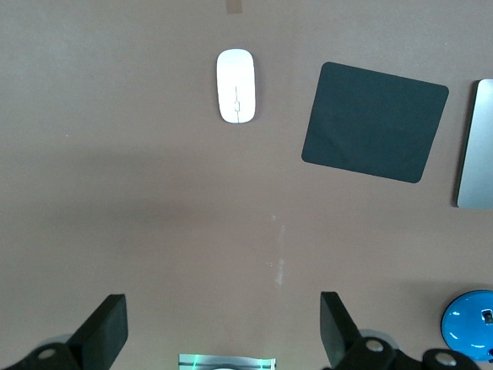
how far in front of the tool tip is the mouse near (235, 62), along the approach
Use cm. Digits only.
35.8
Which way in the onboard image, up or down, gets the tool pointing at the mouse near (235, 62)?
up
